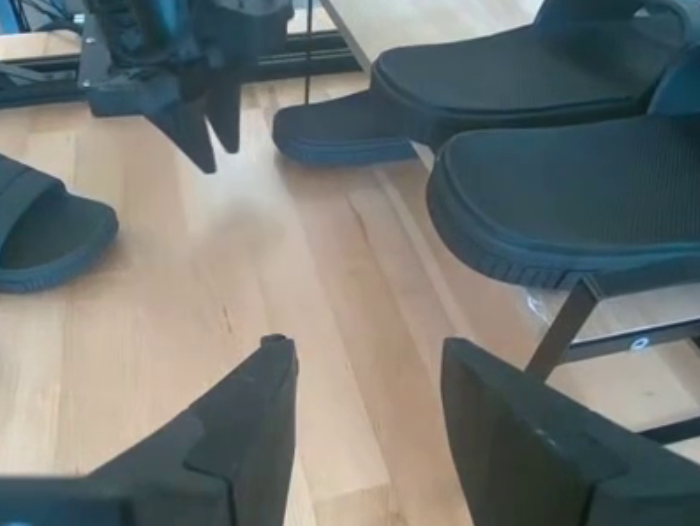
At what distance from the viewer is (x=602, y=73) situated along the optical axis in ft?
1.055

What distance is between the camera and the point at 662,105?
0.963ft

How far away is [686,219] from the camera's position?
233mm

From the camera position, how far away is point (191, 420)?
71 mm

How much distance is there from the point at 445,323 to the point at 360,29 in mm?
222

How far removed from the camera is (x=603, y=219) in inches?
8.99

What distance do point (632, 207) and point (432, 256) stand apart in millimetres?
236

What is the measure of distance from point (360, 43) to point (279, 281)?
0.593 feet

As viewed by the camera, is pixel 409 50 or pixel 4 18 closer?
pixel 409 50

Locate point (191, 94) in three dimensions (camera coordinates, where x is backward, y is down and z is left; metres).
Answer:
(-0.397, -0.118, 0.112)

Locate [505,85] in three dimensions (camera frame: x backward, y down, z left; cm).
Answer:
(-30.6, -9.2, -8.0)

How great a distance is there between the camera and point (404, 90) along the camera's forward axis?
0.294 meters

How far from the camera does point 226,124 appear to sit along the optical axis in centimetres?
47.4

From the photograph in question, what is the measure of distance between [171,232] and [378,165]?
20.5cm

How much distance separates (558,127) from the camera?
0.273 m

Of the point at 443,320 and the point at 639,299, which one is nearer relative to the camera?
the point at 639,299

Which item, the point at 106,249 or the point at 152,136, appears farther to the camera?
the point at 152,136

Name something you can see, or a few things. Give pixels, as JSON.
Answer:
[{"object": "shelf", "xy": [669, 293]}]
